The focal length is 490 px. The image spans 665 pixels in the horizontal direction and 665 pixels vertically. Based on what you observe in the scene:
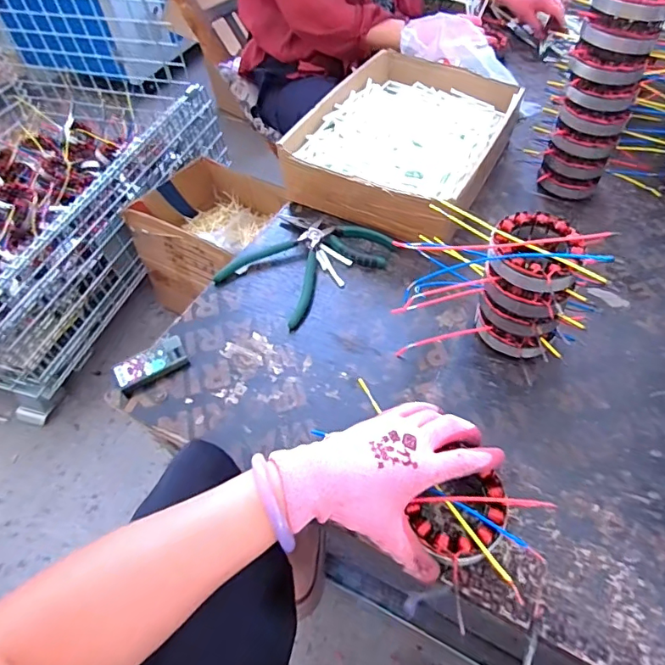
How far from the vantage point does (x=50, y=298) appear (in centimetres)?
101.9

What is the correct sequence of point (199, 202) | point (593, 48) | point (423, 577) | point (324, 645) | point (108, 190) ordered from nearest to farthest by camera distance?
1. point (423, 577)
2. point (593, 48)
3. point (324, 645)
4. point (108, 190)
5. point (199, 202)

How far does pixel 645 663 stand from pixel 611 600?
0.131 feet

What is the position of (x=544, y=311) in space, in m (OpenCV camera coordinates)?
(0.200, -0.021, 0.442)

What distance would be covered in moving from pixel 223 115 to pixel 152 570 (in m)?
1.857

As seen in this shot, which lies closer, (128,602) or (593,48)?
(128,602)

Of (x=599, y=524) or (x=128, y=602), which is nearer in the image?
(x=128, y=602)

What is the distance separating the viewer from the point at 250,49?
3.248 feet

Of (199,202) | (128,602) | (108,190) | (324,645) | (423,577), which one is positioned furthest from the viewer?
(199,202)

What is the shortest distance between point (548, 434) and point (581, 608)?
0.138m

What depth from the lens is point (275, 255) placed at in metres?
0.607

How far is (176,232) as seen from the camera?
102.6 centimetres

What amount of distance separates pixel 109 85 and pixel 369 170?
110.4cm

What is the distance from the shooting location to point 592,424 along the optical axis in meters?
0.466

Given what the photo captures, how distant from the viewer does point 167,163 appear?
1.219 m

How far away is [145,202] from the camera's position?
1108mm

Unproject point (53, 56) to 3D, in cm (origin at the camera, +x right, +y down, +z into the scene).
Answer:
(-73.4, -73.9, 130.0)

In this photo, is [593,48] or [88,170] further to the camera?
[88,170]

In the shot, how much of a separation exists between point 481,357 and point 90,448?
92.2cm

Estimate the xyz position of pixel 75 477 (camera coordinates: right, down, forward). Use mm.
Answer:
(-510, 281, 1106)

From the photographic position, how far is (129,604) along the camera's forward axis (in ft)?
1.102

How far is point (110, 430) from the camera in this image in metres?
1.144

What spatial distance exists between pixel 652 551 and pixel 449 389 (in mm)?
210
